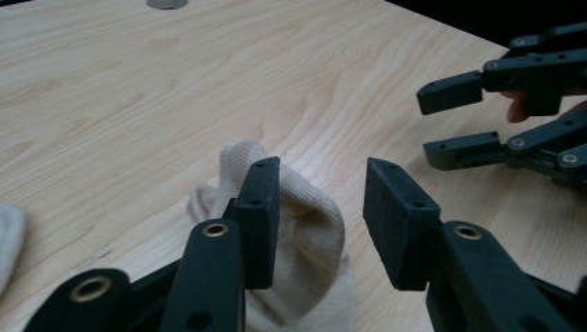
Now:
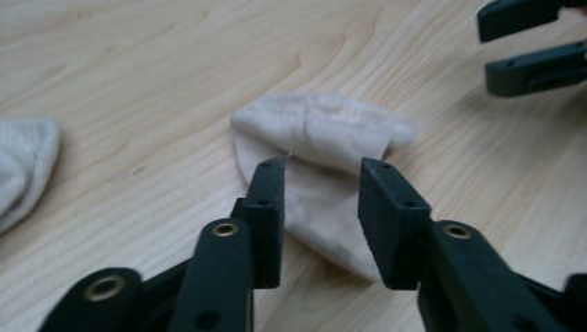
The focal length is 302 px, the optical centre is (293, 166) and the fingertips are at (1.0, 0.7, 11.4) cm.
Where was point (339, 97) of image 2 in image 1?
[297, 170]
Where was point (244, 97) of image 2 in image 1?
[210, 171]
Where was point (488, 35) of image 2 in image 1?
[427, 109]
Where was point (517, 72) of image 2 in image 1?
[449, 152]
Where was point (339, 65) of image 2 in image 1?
[300, 133]
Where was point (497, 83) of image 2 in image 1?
[434, 159]
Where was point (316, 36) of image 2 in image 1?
[278, 104]
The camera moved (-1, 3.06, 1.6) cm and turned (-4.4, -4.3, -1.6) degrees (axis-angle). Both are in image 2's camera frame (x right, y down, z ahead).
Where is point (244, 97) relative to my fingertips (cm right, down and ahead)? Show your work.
Same point in image 1: (210, 171)
Lens distortion: small
With the camera's turn undone = (210, 171) rotated by (4.4, 4.3, 1.6) degrees = (234, 146)
Disparity in y = 146 - 97 = 49 px
Pixels from centre = 146 - 166 = -20 px
Depth = (focal length * move down - pixels from centre * move ahead) / disparity = (302 * 3.06 - (-20) * 1.6) / 49 = (924.12 - (-32)) / 49 = 956.12 / 49 = 19.5 cm
Right of the camera = (x - centre x) * depth / focal length = (244 - 293) * 19.5 / 302 = -3.2 cm
Down from the camera = (y - centre y) * depth / focal length = (97 - 166) * 19.5 / 302 = -4.5 cm
Offset = (right, down, depth) - fingertips = (-3.2, -4.5, 19.5) - (1.0, 0.7, 11.4) = (-4.2, -5.2, 8.1) cm
Between the fingers? no
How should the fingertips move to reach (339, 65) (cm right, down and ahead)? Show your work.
Same point in image 1: (300, 133)
Lens distortion: small
With the camera's turn undone = (300, 133) rotated by (4.4, 4.3, 1.6) degrees = (324, 110)
Disparity in y = 110 - 65 = 45 px
Pixels from centre = 110 - 166 = -56 px
Depth = (focal length * move down - pixels from centre * move ahead) / disparity = (302 * 3.06 - (-56) * 1.6) / 45 = (924.12 - (-89.6)) / 45 = 1013.72 / 45 = 22.5 cm
Right of the camera = (x - centre x) * depth / focal length = (339 - 293) * 22.5 / 302 = 3.4 cm
Down from the camera = (y - centre y) * depth / focal length = (65 - 166) * 22.5 / 302 = -7.5 cm
Offset = (right, down, depth) - fingertips = (3.4, -7.5, 22.5) - (1.0, 0.7, 11.4) = (2.4, -8.2, 11.1) cm
Between the fingers? no
